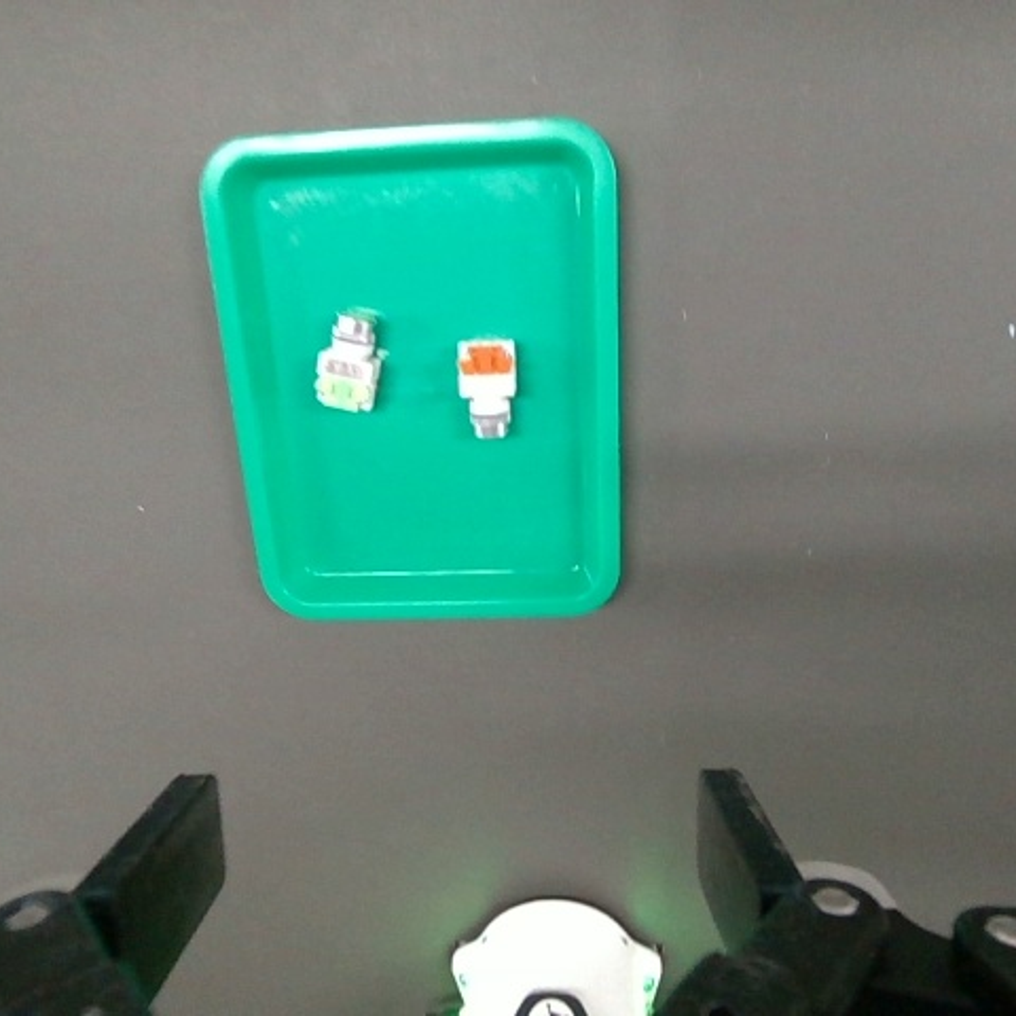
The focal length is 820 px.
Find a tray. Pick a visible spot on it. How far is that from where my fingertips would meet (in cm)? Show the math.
Where the fingertips would meet: at (463, 827), depth ≈ 16.4 cm
Tray: at (468, 231), depth ≈ 54.4 cm
Ahead = object depth - fingertip depth = 54.4 - 16.4 = 38.0 cm
Right of the fingertips ≈ -2.0 cm
Down from the fingertips ≈ -25.2 cm
Straight-line distance = sqrt(ahead^2 + right^2 + down^2) = sqrt(38.0^2 + (-2.0)^2 + (-25.2)^2) = 45.6 cm
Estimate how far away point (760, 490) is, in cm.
59.0
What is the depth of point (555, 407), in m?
0.579
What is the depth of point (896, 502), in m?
0.586
